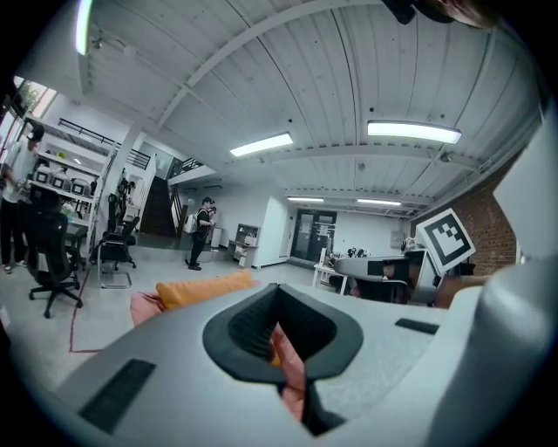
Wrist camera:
I'm wondering how far pixel x=183, y=187 is from pixel x=319, y=123. (Unit: centimetres) Answer in a sentence.
The distance is about 650 cm.
distance from camera to pixel x=287, y=147 in centimetres? Tell me briefly.
Around 236 cm.
Tell me how far into the scene pixel x=158, y=250 sits, measured from the camera. (Unit: centimetres) Answer in a sentence.
It's 233 cm away.
What's the 3D distance pixel x=158, y=250 to pixel x=287, y=147 in centimetres? Tell me briefly.
About 356 cm.
Which sits closer to the camera, pixel x=319, y=123 or pixel x=183, y=187, in this frame? Answer in a sentence.
Pixel x=319, y=123 is closer to the camera.
Who's closer to the camera, pixel x=255, y=219 or pixel x=209, y=130? Answer in a sentence.
That's pixel x=209, y=130.
For this image, determine the depth of pixel x=180, y=238. (Unit: centimetres) Answer in a sentence.
The depth is 398 cm.
how far apart pixel x=255, y=219 and pixel x=209, y=130
(Unit: centimetres) Tell me briefly.
Best guess: 274 cm.
